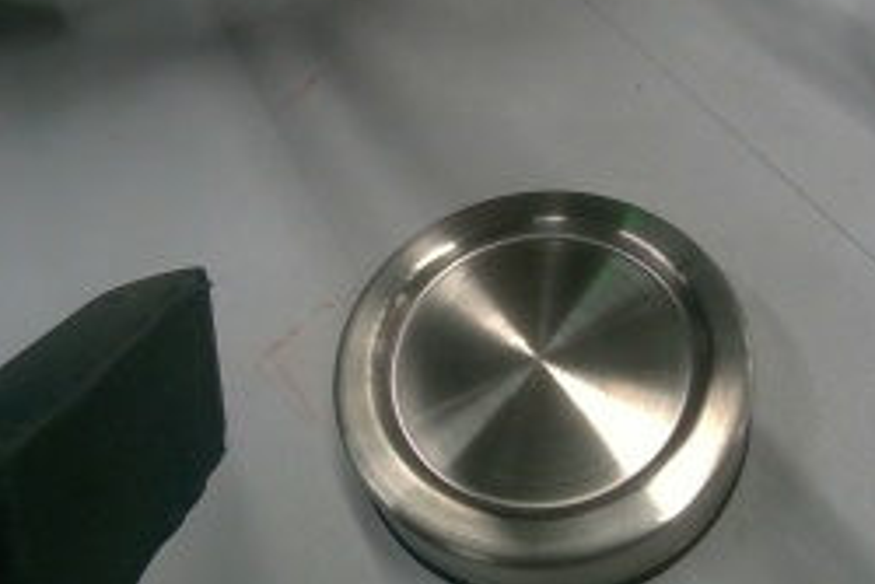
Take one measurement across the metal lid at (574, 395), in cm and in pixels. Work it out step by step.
Real size ≈ 6.8 cm
Edges: (337, 395), (747, 395)
Size in the image = 747 − 337 = 410 px
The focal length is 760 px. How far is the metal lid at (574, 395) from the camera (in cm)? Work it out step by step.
Distance from the camera = focal length × real size / size in the image = 760 × 6.8 / 410 = 12.6 cm
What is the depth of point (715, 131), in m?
0.180
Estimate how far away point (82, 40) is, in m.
0.236
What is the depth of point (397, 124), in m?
0.196
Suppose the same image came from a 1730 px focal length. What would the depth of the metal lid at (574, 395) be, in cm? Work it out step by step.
Distance from the camera = focal length × real size / size in the image = 1730 × 6.8 / 410 = 28.7 cm
